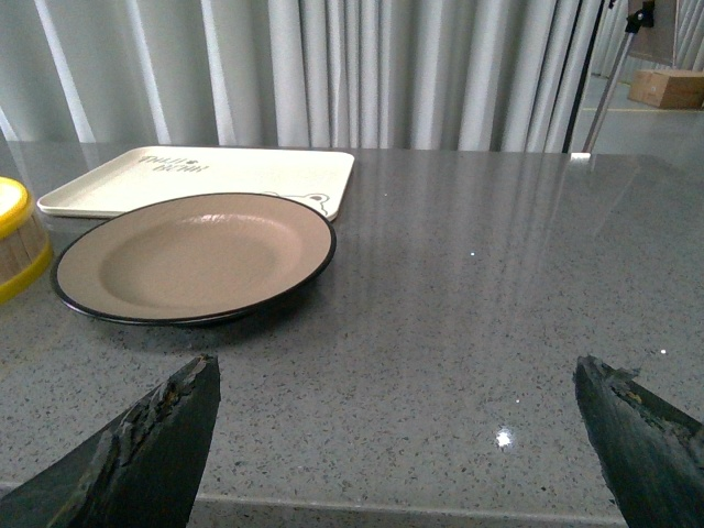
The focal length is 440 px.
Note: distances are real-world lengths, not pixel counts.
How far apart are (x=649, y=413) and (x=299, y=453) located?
20.7 centimetres

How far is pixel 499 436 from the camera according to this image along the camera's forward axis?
10.20 inches

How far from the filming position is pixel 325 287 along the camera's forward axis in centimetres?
40.2

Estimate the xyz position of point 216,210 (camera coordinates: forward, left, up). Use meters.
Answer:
(0.454, 0.142, 0.061)

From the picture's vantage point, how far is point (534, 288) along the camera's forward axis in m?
0.400

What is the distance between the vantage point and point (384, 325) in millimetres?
354

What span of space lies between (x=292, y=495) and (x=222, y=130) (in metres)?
0.712

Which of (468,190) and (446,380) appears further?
(468,190)

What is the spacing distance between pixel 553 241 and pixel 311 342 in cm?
30.8

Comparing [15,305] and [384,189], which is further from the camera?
[384,189]

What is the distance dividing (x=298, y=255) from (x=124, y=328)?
15.2 cm

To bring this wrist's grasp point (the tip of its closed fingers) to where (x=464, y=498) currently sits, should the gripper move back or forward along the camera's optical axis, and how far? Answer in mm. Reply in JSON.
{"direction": "forward", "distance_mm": 125}

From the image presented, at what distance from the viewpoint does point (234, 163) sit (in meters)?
0.705

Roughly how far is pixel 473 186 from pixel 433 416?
0.442 meters

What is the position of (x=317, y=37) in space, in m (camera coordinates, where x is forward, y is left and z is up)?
(0.698, 0.057, 0.371)

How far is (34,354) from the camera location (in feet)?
1.055

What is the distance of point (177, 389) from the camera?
3.27 inches

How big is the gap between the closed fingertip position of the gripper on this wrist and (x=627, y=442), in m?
0.049

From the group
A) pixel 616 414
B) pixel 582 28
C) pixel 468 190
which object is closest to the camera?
pixel 616 414

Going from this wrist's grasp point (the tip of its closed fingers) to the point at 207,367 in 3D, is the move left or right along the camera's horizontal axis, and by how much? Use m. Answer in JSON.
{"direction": "left", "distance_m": 0.038}

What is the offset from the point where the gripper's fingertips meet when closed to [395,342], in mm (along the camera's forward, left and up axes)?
(235, -25, -34)

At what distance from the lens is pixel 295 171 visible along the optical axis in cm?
67.7

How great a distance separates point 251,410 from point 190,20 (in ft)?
2.360

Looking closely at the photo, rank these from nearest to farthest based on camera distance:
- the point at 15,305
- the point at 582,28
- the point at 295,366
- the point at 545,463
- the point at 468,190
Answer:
the point at 545,463, the point at 295,366, the point at 15,305, the point at 468,190, the point at 582,28

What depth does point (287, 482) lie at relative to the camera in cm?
23.4

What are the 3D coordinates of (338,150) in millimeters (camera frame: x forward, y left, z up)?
(797, 26, 217)

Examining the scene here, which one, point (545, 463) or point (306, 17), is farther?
point (306, 17)
